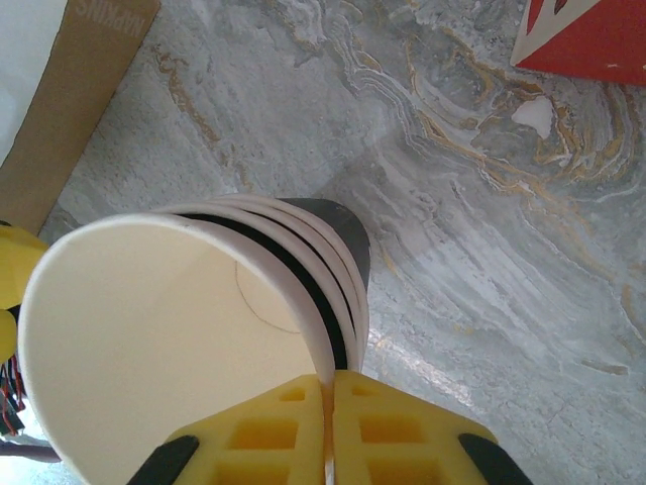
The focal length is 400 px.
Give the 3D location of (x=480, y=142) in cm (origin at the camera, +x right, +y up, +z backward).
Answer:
(8.6, 5.5, -21.6)

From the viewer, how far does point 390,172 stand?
23.0 cm

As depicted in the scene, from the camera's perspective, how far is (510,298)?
0.230 m

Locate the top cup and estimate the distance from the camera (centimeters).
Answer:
[172,333], 14.5 centimeters

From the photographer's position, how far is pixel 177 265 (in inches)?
5.57

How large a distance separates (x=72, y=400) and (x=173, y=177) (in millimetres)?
177

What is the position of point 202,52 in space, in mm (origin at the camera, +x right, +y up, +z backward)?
(-75, 117, -240)

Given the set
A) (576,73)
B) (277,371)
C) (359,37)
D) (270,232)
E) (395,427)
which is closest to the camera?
(395,427)

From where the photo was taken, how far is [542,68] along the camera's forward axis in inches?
7.62

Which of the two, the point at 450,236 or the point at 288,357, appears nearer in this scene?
the point at 288,357

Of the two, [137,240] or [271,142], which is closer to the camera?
[137,240]

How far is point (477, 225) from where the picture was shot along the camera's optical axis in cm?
22.5

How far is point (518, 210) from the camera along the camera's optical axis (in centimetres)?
21.9

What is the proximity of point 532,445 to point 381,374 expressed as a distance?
0.103 m

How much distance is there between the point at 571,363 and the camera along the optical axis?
9.03 inches

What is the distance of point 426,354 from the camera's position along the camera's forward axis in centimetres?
24.9

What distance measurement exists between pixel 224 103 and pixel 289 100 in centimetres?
4.2

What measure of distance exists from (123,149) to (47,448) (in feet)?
0.900
